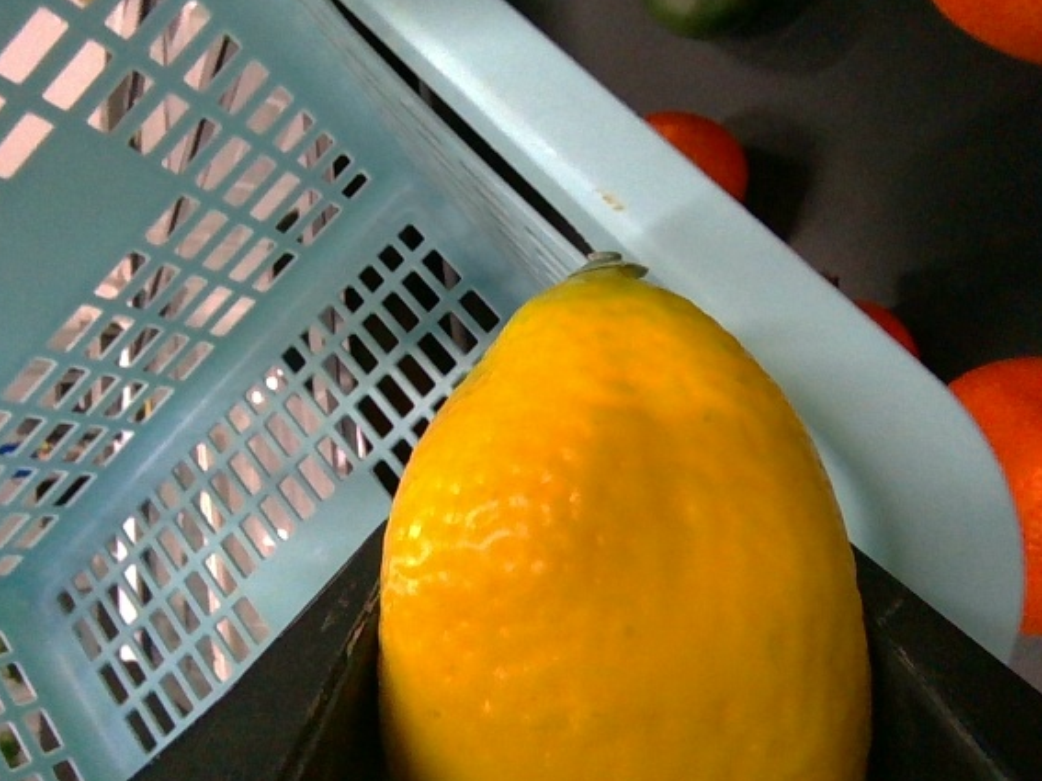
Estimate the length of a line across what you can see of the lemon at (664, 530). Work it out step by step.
Actual span ≈ 4.6 cm
Edge pixels: (386, 530), (844, 530)
Span in pixels = 844 - 386 = 458 px
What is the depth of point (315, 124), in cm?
27.3
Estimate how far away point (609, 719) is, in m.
0.061
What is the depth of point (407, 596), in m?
0.070
